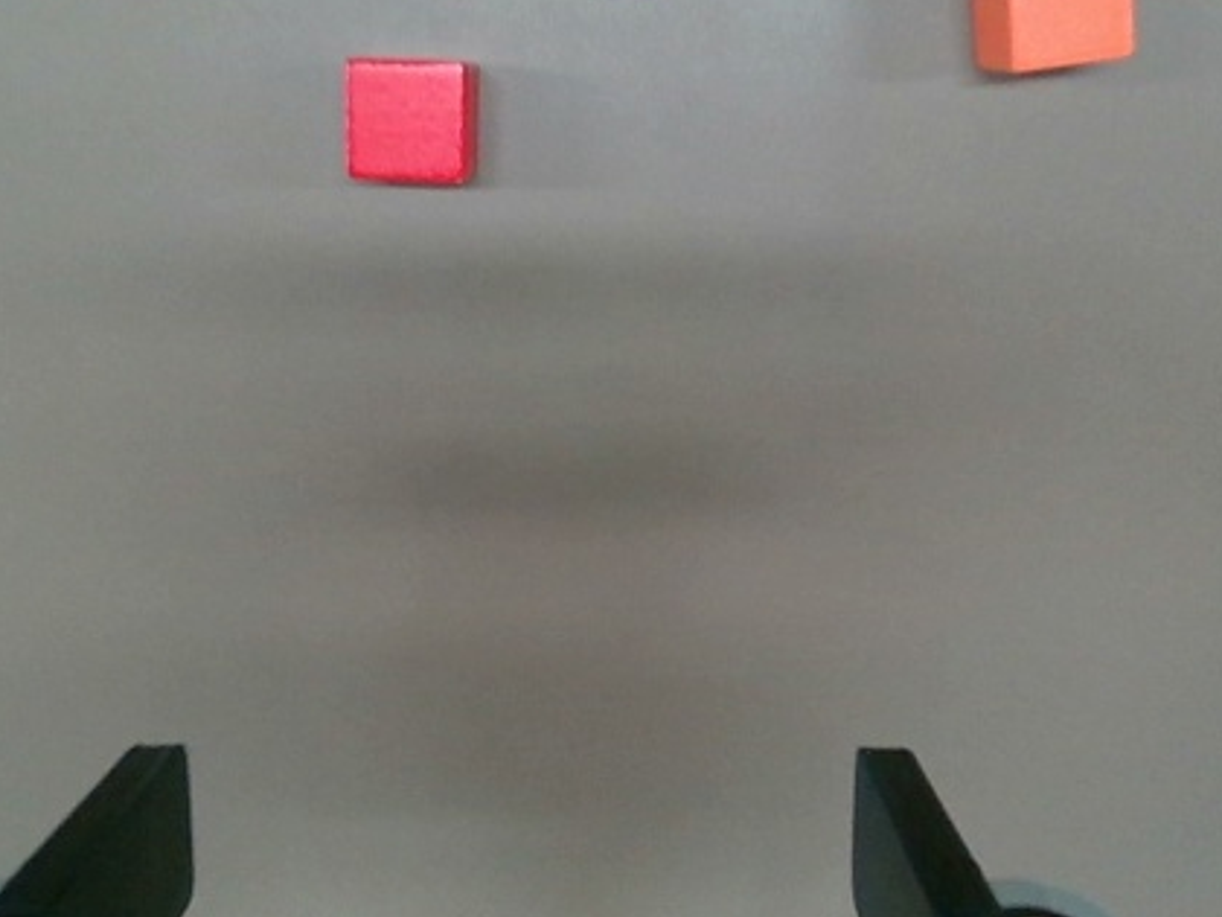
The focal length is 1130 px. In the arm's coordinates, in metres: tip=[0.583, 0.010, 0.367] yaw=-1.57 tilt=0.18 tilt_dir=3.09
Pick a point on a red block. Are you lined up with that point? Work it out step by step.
Red block: at (408, 103)
Where the gripper would land: (580, 268)
Error right in the image ≈ -0.065 m
Error up in the image ≈ 0.079 m
Image right, in the arm's axes = (cos(yaw), sin(yaw)) = (cos(-1.57), sin(-1.57)) = (0.001, -1.000)
Image up, in the arm's axes = (-sin(yaw), cos(yaw)) = (1.000, 0.001)
Move = error right · image right + error up · image up = -0.065 · (0.001, -1.000) + 0.079 · (1.000, 0.001) = (0.079, 0.065) m
Goal = tip + move = (0.583, 0.010) + (0.079, 0.065) = (0.662, 0.075) m
Length of the move = √(0.079² + 0.065²) = 0.102 m
Lined up (within 0.02 m)? 0.102 ≥ 0.02, so no
